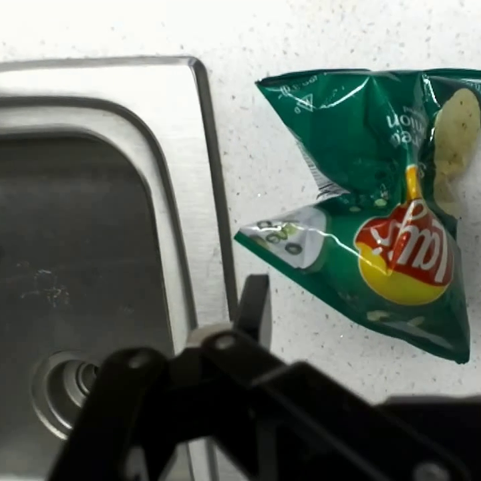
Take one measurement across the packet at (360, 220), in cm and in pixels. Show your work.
Real size ≈ 10.8 cm
Edge pixels: (349, 319), (379, 71)
Apparent size = √((379 − 349)² + (319 − 71)²) = 250 px
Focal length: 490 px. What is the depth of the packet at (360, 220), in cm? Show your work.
Distance from the camera = focal length × real size ÷ apparent size = 490 × 10.8 ÷ 250 = 21.2 cm
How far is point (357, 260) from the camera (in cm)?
19.5
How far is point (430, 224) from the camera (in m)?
0.196
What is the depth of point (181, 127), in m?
0.289
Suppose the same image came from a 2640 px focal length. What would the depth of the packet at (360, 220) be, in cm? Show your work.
Distance from the camera = focal length × real size ÷ apparent size = 2640 × 10.8 ÷ 250 = 114.0 cm
